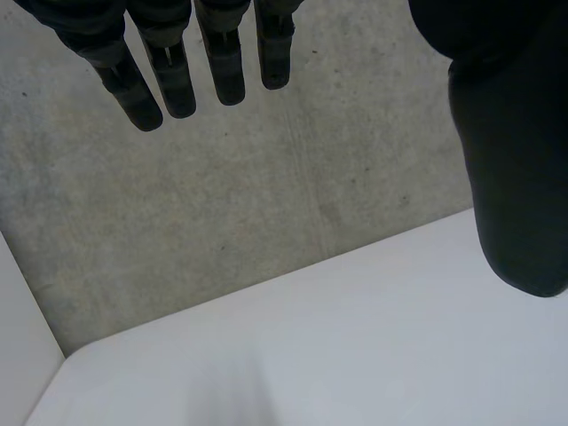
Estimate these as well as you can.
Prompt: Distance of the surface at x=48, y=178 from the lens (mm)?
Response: approximately 621 millimeters

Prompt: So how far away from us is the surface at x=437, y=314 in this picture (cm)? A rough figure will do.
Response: approximately 50 centimeters

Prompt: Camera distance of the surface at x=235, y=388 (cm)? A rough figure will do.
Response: approximately 46 centimeters

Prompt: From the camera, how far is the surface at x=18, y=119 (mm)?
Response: approximately 592 millimeters

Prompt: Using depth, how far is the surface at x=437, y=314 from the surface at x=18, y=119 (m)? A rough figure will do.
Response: approximately 0.75 meters

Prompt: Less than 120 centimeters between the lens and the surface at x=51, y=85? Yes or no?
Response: yes

